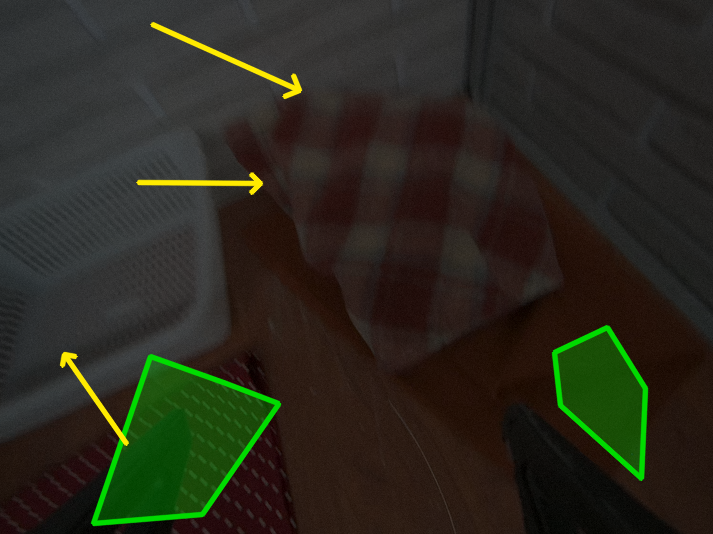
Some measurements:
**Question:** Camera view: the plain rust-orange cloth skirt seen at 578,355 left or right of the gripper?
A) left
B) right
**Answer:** B

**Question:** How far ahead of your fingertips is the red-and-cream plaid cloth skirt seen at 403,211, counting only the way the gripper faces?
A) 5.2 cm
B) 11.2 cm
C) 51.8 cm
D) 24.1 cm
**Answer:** D

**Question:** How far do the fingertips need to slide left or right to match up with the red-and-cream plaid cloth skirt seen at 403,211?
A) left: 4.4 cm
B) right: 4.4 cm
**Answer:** B

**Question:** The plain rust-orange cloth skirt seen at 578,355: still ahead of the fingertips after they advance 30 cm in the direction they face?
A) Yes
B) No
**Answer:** B

